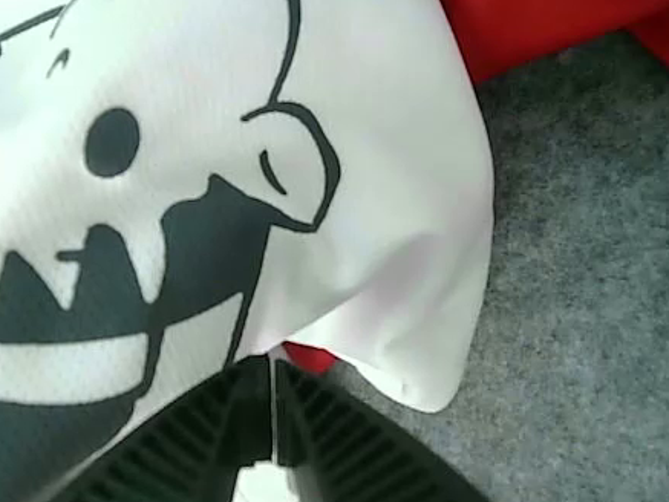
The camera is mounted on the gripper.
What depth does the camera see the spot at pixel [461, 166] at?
around 144 millimetres

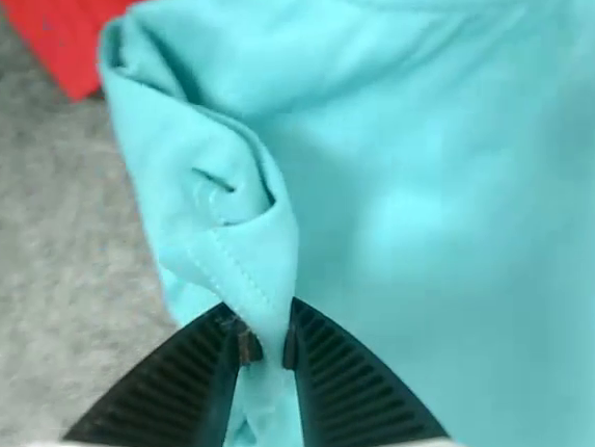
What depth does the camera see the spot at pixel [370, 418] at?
around 86 millimetres

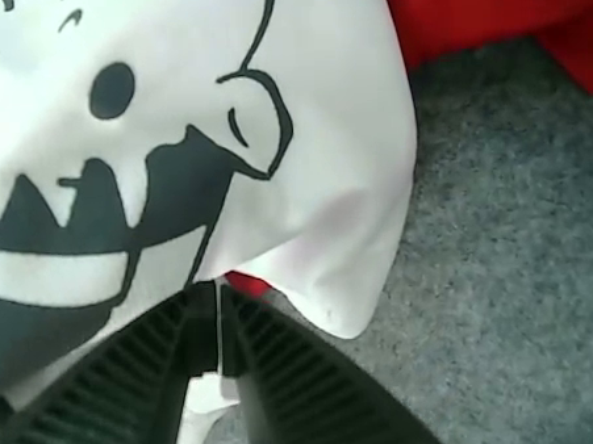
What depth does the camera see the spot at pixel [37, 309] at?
around 101 millimetres

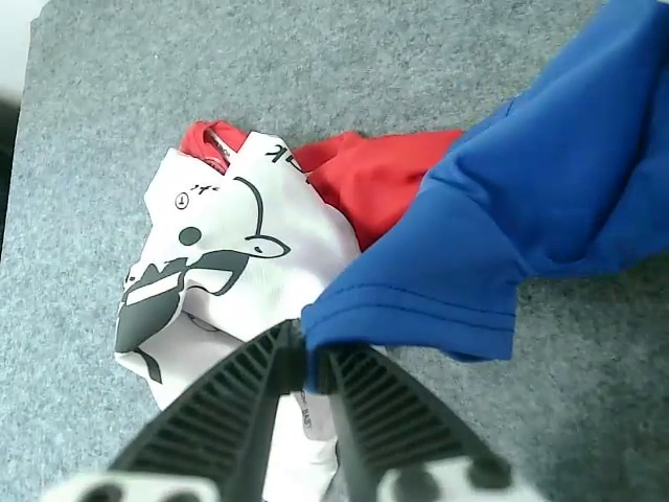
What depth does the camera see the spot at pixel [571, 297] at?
around 237 millimetres

